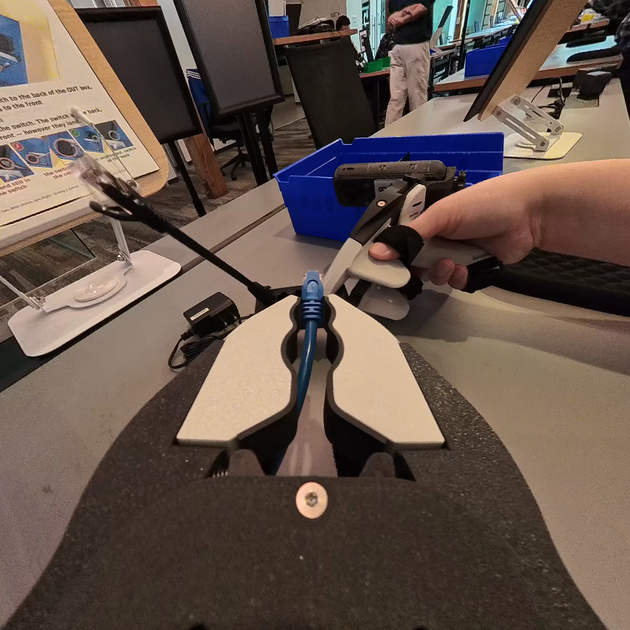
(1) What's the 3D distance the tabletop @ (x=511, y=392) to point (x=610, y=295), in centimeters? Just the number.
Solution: 14.7
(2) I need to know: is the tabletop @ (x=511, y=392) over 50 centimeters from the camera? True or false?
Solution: False
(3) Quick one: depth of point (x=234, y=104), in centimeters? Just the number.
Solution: 79.6
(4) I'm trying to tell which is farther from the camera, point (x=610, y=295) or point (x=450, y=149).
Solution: point (x=450, y=149)
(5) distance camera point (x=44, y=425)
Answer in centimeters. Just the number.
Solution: 25.8
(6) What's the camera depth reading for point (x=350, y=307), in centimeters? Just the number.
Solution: 11.6
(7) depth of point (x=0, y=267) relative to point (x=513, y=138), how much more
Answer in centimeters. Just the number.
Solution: 174.8
